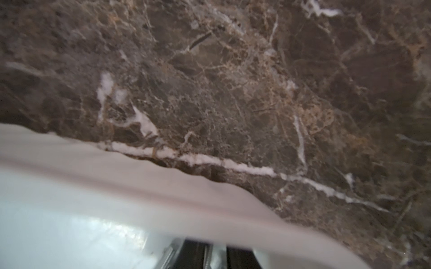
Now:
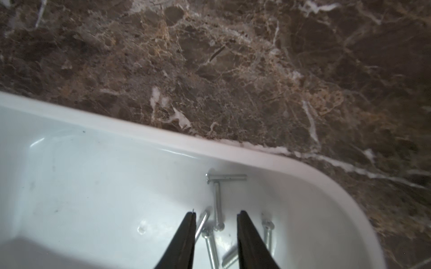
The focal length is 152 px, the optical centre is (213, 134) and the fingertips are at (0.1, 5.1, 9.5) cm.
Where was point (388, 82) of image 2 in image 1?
[373, 106]
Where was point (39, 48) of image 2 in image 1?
out of view
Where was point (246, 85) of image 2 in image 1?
[233, 89]
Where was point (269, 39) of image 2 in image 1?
[266, 35]
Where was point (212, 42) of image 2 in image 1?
[194, 24]
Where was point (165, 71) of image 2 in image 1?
[123, 52]
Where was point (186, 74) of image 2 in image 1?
[155, 62]
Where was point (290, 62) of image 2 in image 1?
[286, 68]
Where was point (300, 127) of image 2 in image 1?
[289, 146]
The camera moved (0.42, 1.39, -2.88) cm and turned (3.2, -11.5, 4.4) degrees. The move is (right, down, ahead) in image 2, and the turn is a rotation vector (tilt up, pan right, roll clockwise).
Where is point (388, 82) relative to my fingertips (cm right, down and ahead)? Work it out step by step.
Match in image 1: (373, 106)
Lens distortion: small
Without the rotation = (373, 106) rotated by (-3.2, 11.5, -4.4) degrees = (449, 91)
Disparity in x = 449 - 388 = 61 px
Pixels from centre = 449 - 213 = 236 px
Depth = (focal length * move right - pixels from centre * move ahead) / disparity = (152 * 0.42 - 236 * (-2.88)) / 61 = (63.84 - (-679.68)) / 61 = 743.52 / 61 = 12.2 cm
Right of the camera ~ 14.1 cm
Down from the camera ~ -3.9 cm
Offset = (right, down, depth) - fingertips = (14.1, -3.9, 12.2) - (0.1, 5.1, 9.5) = (14.0, -9.0, 2.7) cm
Between the fingers? no
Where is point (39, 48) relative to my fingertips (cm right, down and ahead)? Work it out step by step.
Match in image 1: out of view, so can't triangulate
Estimated depth ~ 13.7 cm
Right of the camera ~ -15.8 cm
Down from the camera ~ -7.3 cm
Offset = (right, down, depth) - fingertips = (-15.8, -7.3, 13.7) - (0.1, 5.1, 9.5) = (-15.9, -12.4, 4.2) cm
Between the fingers? no
